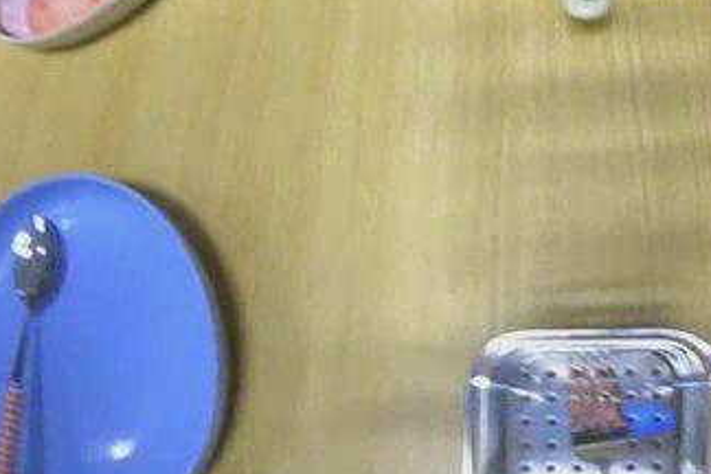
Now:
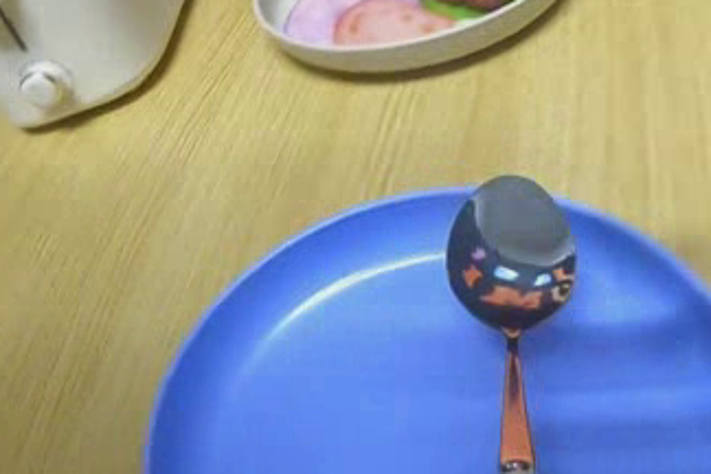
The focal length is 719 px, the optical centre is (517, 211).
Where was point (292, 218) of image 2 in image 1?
[4, 186]
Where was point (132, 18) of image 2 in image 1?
out of view
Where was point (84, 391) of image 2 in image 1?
out of view
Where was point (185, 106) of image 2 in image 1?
out of view
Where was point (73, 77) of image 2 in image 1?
out of view
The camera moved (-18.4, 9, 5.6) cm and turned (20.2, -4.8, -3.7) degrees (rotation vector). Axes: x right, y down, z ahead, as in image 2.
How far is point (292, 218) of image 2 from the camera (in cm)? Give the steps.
Match in image 1: (4, 186)
Lens distortion: too large to triangulate
Depth ≈ 31.8 cm
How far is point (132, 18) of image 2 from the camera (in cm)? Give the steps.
Match in image 1: out of view, so can't triangulate
Depth ≈ 38.4 cm
